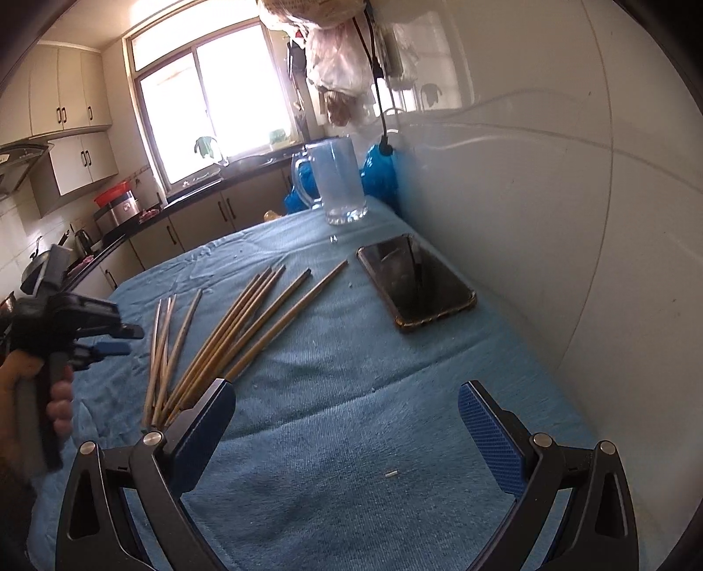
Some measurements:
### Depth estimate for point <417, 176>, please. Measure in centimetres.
About 54.7 cm.

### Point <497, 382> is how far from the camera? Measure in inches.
About 6.4 in.

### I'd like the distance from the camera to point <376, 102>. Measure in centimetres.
About 57.1 cm.

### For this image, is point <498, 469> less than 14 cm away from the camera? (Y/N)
Y.

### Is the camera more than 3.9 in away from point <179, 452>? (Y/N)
N.

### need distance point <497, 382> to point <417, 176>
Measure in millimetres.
About 518 mm.

